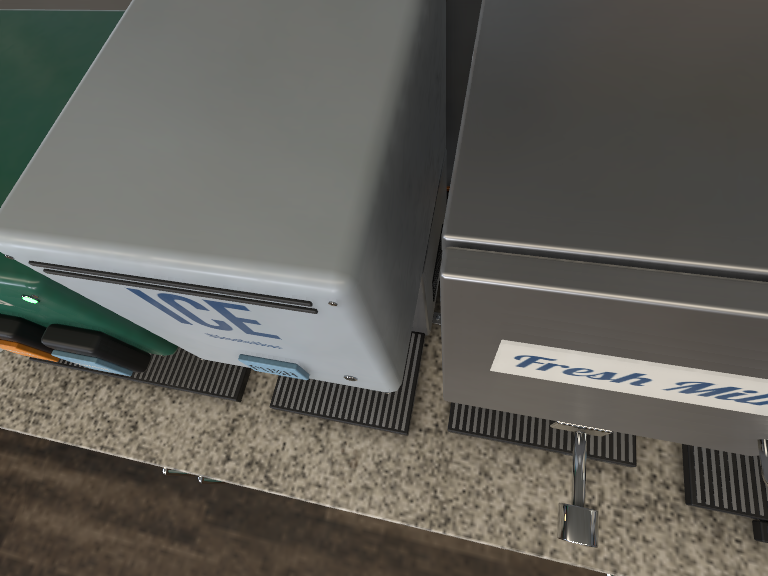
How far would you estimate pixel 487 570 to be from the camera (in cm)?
144.6

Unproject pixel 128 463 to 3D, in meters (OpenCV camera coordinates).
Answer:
(-1.008, 0.693, 1.740)

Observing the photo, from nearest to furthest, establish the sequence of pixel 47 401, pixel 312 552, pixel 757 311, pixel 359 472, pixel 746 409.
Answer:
pixel 757 311 → pixel 746 409 → pixel 359 472 → pixel 47 401 → pixel 312 552

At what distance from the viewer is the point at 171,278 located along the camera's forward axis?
0.967 feet

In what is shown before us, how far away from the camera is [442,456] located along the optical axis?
0.769m

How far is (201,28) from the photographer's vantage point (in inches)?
14.74

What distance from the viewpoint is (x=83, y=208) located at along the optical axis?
0.307m

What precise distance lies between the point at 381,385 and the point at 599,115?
13.87 inches

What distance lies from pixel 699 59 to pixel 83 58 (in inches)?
25.26

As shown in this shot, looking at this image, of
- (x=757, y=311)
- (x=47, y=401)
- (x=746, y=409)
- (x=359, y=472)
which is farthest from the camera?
(x=47, y=401)

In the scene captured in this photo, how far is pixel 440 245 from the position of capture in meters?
0.794

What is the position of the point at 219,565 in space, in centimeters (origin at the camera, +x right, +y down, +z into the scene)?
(-57.9, 97.6, 155.1)

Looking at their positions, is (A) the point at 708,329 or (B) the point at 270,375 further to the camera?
(B) the point at 270,375

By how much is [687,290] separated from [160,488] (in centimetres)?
194.6

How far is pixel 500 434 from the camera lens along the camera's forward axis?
751 mm

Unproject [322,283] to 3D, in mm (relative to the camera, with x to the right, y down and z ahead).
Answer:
(-37, -3, 263)

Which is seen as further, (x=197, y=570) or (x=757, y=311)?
(x=197, y=570)

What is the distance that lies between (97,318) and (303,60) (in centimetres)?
36.5

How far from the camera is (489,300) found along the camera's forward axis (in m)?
0.224

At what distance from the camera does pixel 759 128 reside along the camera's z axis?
218 millimetres

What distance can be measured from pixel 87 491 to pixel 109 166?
6.251 ft

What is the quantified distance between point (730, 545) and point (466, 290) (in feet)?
2.511

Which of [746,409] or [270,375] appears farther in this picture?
[270,375]
